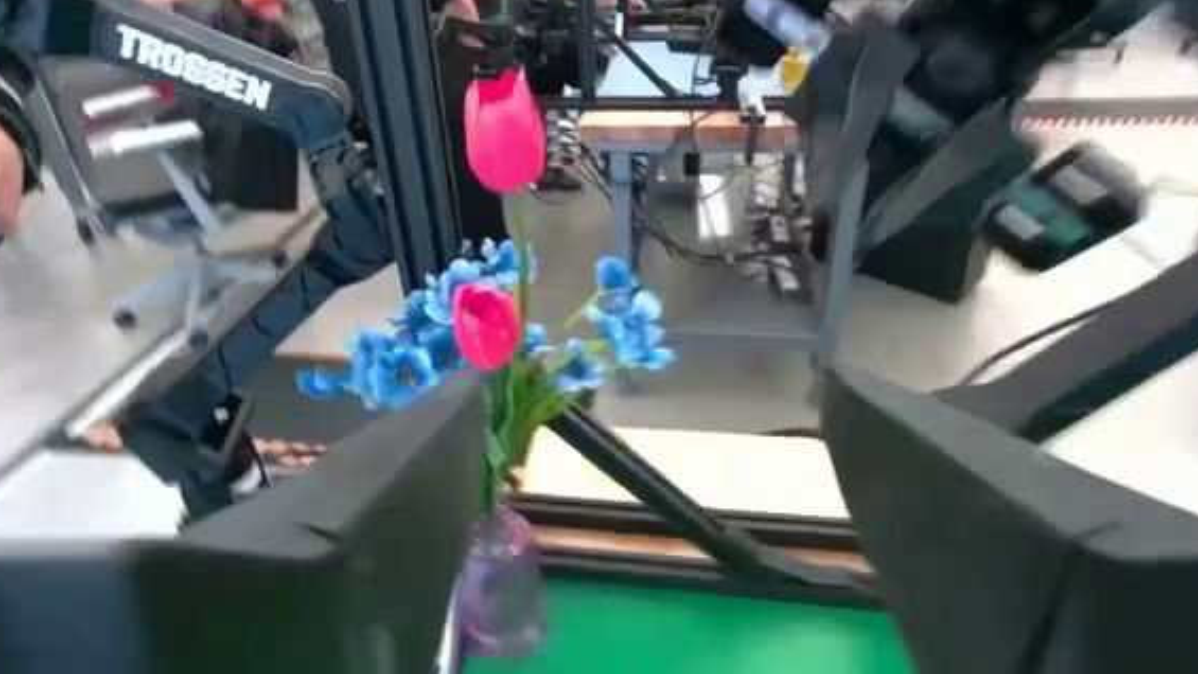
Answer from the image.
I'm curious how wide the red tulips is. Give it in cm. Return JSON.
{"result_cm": 3.2}
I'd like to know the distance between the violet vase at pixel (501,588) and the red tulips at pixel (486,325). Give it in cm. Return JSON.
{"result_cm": 24.6}
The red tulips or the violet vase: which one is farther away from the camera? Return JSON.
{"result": "violet vase"}
